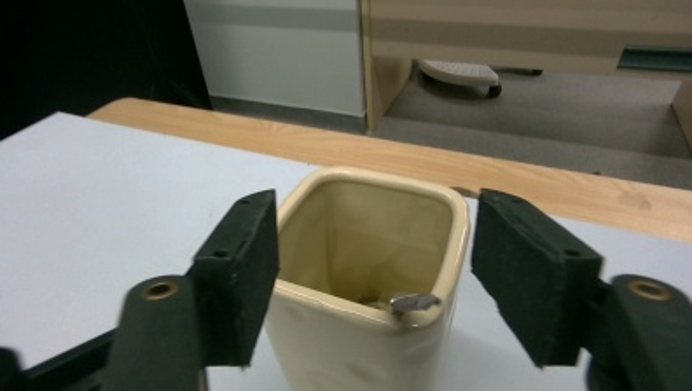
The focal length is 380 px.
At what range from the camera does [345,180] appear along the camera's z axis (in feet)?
0.631

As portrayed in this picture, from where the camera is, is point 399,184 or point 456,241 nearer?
point 456,241

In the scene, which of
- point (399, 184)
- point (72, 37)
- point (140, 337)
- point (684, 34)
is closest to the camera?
point (140, 337)

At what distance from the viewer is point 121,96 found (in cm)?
140.8

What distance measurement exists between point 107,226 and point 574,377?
0.369 m

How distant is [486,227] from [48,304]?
1.044 ft

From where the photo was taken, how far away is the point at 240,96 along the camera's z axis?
1.730 m

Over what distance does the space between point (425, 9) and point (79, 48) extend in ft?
3.785

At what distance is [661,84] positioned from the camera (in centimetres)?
172.3

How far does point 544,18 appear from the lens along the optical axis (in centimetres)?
113.1

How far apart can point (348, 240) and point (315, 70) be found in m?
1.399

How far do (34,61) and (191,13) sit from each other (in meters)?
0.611

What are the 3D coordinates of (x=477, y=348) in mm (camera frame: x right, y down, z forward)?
(79, 91, 226)

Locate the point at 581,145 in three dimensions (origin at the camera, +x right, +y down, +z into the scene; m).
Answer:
(0.882, -0.187, 1.419)

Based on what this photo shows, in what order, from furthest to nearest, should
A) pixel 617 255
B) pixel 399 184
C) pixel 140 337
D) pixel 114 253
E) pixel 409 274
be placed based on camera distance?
pixel 114 253 > pixel 617 255 > pixel 409 274 > pixel 399 184 > pixel 140 337

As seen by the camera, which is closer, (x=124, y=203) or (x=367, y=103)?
(x=124, y=203)

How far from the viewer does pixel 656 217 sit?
1.054ft

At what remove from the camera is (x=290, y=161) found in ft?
1.283

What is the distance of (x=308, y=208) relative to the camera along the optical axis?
18.8 cm

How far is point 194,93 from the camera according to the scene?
1.536m

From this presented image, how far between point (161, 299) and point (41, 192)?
428mm

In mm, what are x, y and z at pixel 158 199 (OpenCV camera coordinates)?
(-179, 4, 360)
